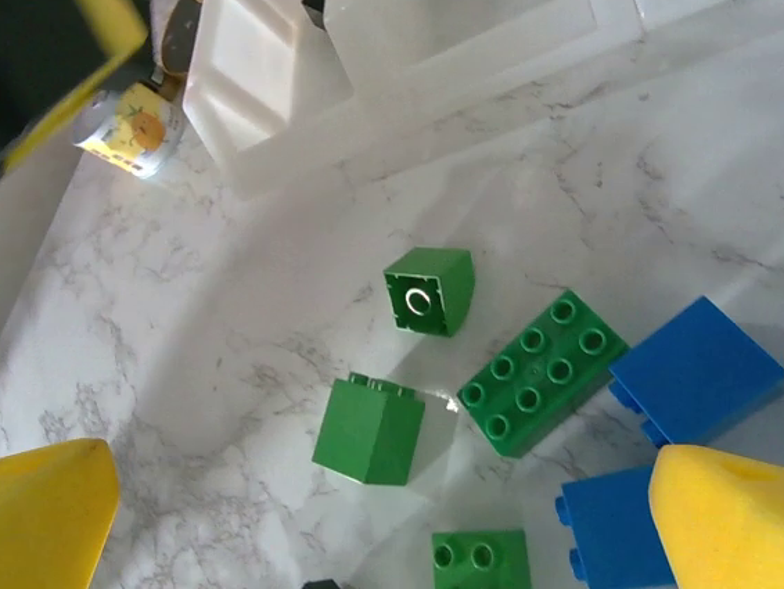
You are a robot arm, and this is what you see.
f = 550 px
Q: Identify the one closer to the camera: the green brick at (551,367) or the blue plastic brick at (700,374).
A: The blue plastic brick
Q: How wide is the blue plastic brick at (700,374) where the fingers would close on it?
A: 1.5 inches
Q: What's the minimum gripper opening that fits around the green brick at (551,367)?
A: 1.3 inches
